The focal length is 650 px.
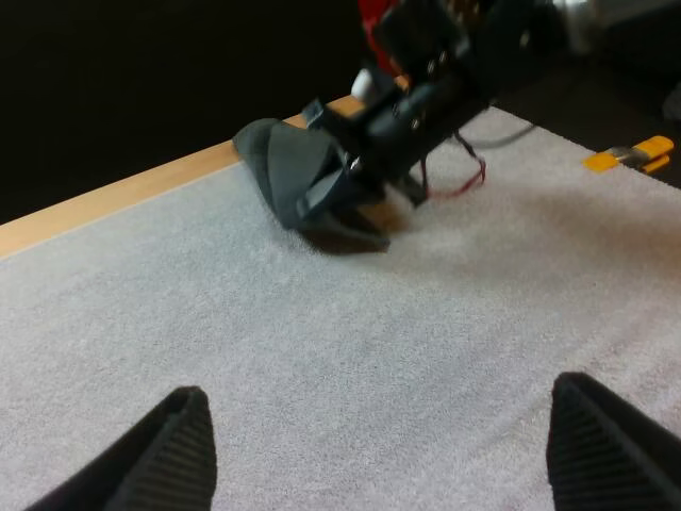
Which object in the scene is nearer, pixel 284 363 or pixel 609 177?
pixel 284 363

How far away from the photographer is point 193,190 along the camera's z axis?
70.4 cm

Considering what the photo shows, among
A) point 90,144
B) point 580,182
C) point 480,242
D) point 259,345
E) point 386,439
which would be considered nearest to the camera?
point 386,439

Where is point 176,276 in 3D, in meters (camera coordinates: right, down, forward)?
(-0.163, 0.008, 0.595)

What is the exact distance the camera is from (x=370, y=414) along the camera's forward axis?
1.552 ft

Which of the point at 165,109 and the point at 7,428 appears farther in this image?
the point at 165,109

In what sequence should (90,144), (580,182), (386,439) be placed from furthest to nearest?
(90,144), (580,182), (386,439)

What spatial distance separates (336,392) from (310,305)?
99 millimetres

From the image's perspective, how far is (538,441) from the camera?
45.3 cm

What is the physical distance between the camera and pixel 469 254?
61.4 cm

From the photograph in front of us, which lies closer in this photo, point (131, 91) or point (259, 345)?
point (259, 345)

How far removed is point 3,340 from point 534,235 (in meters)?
0.483

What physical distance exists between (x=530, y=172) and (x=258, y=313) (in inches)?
14.06

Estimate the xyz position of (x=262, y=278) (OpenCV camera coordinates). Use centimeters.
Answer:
(-8.4, 1.0, 59.1)

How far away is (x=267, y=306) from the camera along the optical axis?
0.563 meters

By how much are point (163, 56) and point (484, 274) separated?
1.738ft

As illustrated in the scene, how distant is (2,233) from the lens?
0.647m

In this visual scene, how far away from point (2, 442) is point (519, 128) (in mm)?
644

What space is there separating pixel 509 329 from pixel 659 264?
17.3 cm

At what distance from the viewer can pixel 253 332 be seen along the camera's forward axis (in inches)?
21.20

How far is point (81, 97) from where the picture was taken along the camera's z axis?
2.698ft

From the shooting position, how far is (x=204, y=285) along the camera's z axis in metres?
0.585

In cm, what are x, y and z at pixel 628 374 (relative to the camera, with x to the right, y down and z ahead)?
(20.9, 8.2, 50.0)
